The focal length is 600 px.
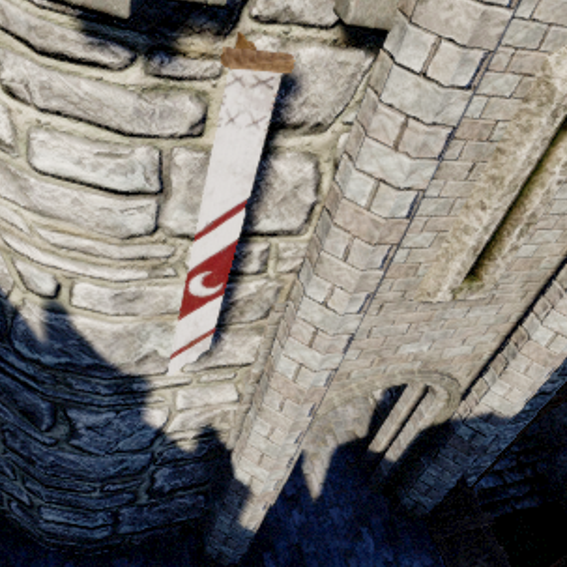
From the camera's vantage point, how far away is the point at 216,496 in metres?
7.68

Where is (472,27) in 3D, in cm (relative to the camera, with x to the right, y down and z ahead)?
(100, -135, 298)

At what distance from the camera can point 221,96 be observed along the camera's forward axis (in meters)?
3.56

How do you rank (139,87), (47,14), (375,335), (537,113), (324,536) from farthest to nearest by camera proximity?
1. (324,536)
2. (375,335)
3. (537,113)
4. (139,87)
5. (47,14)

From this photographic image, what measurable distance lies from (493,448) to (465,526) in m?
1.31

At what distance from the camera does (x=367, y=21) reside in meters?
3.22

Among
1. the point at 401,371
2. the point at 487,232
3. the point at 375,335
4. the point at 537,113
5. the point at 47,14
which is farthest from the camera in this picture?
the point at 401,371

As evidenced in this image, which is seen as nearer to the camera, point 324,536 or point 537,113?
point 537,113

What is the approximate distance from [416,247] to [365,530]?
543cm

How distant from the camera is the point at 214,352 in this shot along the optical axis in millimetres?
5500

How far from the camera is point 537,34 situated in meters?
3.80

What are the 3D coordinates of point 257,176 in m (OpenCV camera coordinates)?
(-0.17, -0.75, 4.11)

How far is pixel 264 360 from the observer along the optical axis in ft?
18.8

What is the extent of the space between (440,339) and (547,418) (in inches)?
499

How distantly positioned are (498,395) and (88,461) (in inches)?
180

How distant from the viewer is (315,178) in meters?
4.27

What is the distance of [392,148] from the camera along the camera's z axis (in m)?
3.59

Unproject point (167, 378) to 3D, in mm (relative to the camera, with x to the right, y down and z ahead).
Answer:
(-1025, 837, 5585)

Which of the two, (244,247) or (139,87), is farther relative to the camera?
(244,247)

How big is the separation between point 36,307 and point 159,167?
5.69 feet

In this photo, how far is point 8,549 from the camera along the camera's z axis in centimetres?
778

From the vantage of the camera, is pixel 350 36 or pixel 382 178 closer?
pixel 350 36

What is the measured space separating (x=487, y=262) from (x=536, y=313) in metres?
1.27
